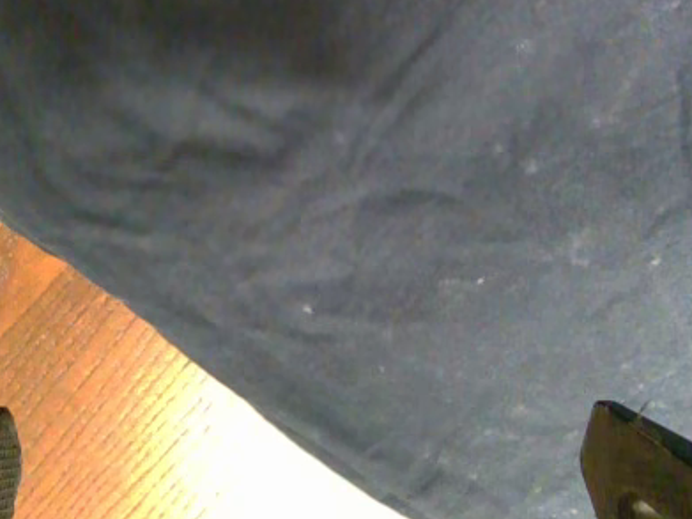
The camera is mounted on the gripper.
How far apart are the jaw tips and the navy garment at <448, 162>?
0.115 metres
